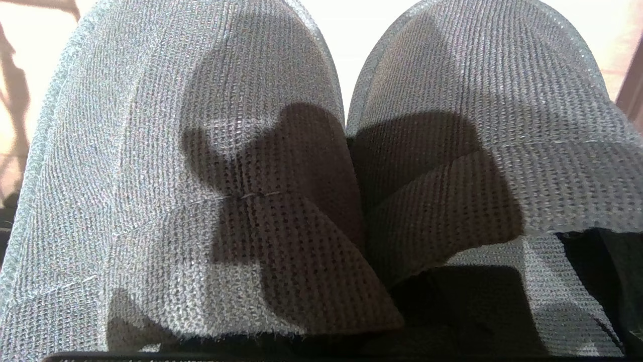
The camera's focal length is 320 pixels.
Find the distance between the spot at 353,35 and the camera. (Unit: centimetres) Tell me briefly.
The range from the camera to the spot at 353,35 is 40.4 cm.
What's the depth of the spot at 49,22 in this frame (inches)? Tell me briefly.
The z-distance from the camera to the spot at 49,22 is 15.5 in.
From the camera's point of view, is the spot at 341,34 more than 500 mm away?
No
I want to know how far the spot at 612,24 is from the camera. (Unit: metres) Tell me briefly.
The distance between the lens and the spot at 612,24 is 0.404 m.
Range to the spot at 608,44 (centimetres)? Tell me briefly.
The spot at 608,44 sits 41.3 cm from the camera.
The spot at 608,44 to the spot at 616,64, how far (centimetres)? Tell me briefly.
As the crow flies, the spot at 608,44 to the spot at 616,64 is 2.9 cm.
